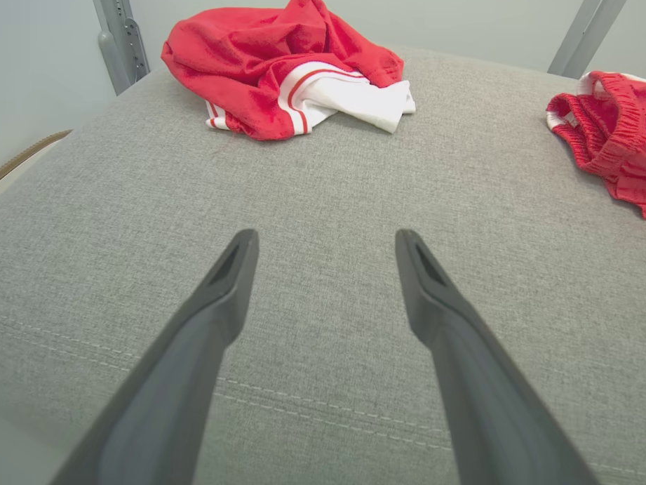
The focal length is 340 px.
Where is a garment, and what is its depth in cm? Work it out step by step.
Location: (280, 66)
Endpoints: (171, 72), (397, 57)
Span in the image = √((397 - 171)² + (72 - 57)²) = 226 px
Physical span ≈ 20.2 cm
Depth = focal length · physical span / span in the image = 340 · 20.2 / 226 = 30.4 cm
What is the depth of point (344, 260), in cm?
20.9
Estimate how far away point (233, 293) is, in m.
0.08
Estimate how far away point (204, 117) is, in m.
0.29
